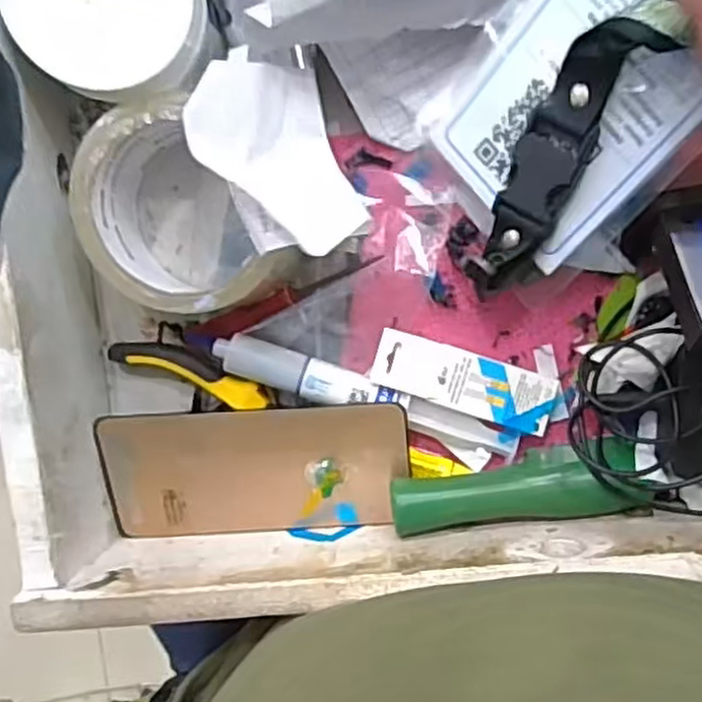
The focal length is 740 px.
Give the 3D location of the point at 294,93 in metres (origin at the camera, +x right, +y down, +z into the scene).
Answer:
(-0.021, -0.114, 0.352)

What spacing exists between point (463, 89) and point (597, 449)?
0.189 meters

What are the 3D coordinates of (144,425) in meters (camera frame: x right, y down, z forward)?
(-0.101, 0.040, 0.402)

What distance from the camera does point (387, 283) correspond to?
0.382m

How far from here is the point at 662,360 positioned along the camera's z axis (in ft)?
1.167

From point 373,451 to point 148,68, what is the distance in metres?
0.204

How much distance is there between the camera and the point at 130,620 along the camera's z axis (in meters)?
0.339

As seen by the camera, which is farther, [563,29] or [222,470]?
[222,470]

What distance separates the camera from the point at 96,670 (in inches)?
42.79

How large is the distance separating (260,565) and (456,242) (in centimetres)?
18.4

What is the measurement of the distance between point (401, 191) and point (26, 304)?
178 mm

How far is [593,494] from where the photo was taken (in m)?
0.356

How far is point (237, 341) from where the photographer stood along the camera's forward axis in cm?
39.1

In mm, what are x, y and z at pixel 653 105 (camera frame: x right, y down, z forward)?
(131, -106, 309)

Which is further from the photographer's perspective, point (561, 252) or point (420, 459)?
point (420, 459)

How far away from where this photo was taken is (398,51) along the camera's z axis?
378mm

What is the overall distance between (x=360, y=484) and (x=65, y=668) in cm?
87.9

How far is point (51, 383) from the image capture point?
1.202ft

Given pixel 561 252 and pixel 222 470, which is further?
pixel 222 470

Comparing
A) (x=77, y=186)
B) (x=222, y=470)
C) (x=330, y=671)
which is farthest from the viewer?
(x=222, y=470)

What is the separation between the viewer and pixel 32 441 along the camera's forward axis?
0.352m

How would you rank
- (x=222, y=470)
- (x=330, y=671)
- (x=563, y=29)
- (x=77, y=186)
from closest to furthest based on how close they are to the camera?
(x=330, y=671) < (x=563, y=29) < (x=77, y=186) < (x=222, y=470)

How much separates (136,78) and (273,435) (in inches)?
6.87
